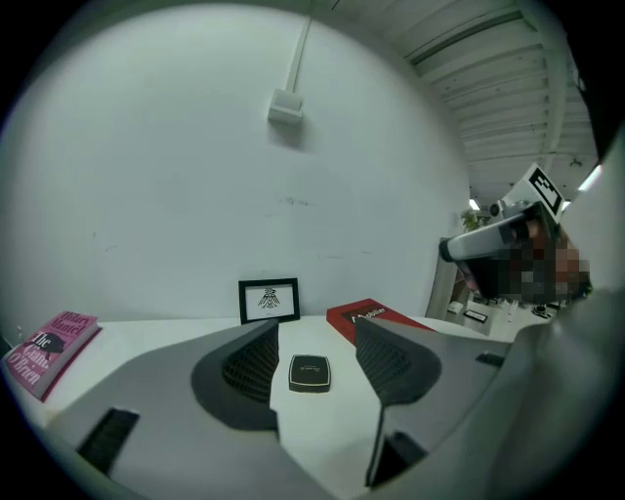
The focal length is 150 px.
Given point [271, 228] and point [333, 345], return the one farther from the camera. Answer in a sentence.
Point [271, 228] lies farther out.
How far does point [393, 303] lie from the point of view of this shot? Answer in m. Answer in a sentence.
It's roughly 0.618 metres from the lens.
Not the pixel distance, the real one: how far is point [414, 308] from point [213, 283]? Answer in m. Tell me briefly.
0.965 metres
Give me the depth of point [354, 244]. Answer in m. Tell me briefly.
Somewhere near 0.478 metres.
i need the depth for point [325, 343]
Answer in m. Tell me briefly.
About 0.292 metres from the camera.
